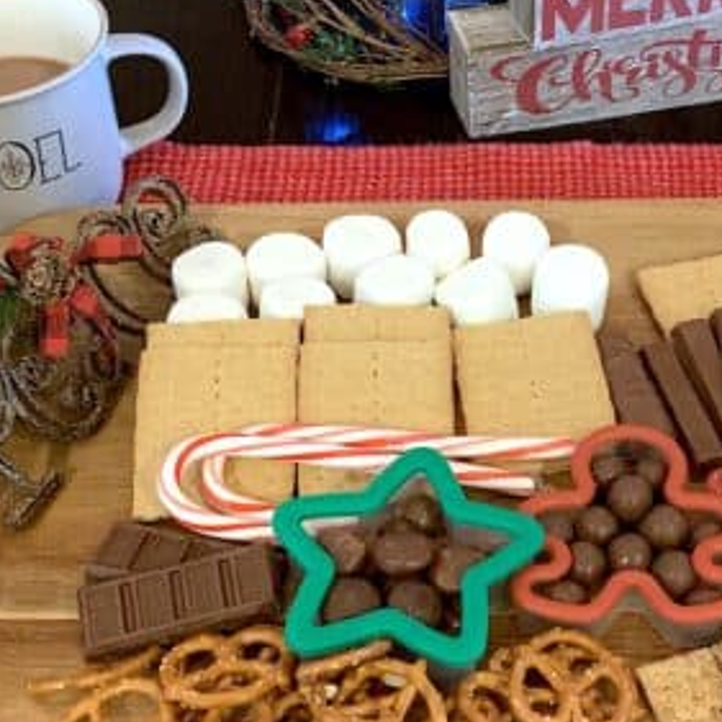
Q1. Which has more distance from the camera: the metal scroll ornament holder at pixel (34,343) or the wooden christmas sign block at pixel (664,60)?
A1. The wooden christmas sign block, it's more distant.

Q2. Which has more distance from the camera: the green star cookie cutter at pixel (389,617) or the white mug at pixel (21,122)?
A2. The white mug, it's more distant.

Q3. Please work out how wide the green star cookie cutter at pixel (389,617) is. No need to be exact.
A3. Something like 7 centimetres.

